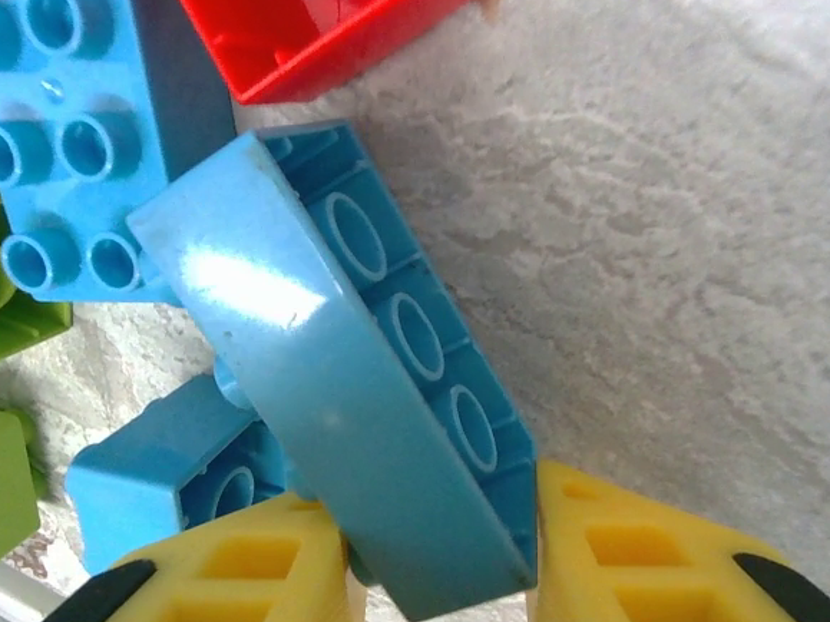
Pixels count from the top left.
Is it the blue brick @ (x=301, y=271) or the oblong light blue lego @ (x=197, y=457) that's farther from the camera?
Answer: oblong light blue lego
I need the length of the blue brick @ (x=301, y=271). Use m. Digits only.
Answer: 0.062
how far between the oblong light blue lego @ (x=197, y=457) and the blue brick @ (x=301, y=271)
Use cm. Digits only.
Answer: 4.6
